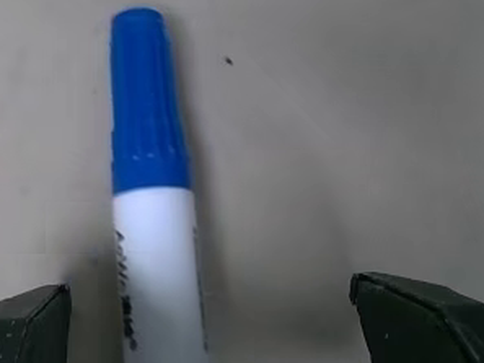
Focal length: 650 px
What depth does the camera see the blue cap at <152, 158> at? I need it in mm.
106 mm
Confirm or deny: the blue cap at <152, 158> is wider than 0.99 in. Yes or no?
No
